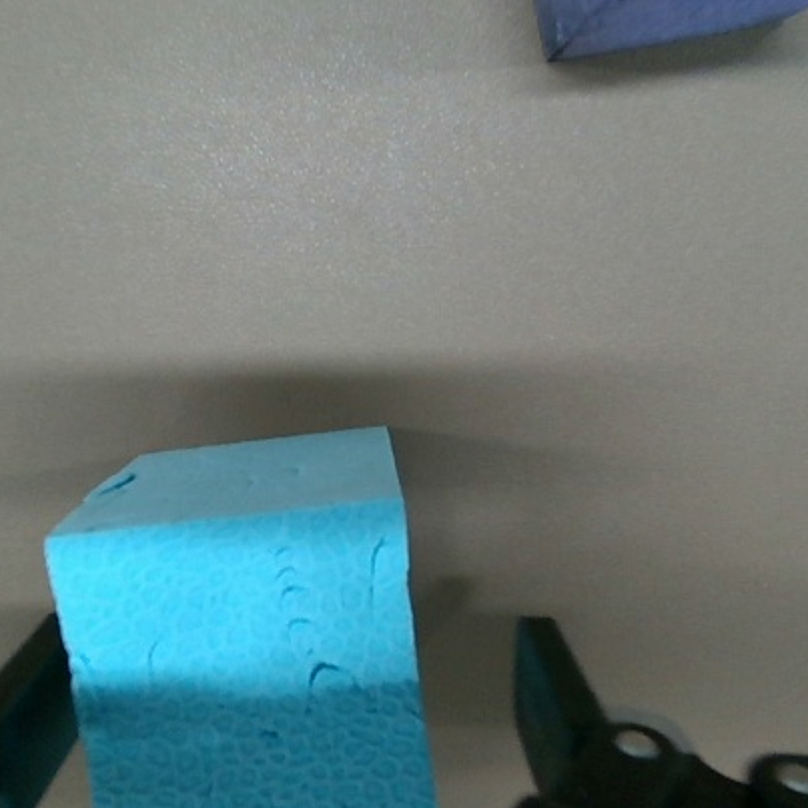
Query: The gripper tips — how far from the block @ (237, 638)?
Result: 43 mm
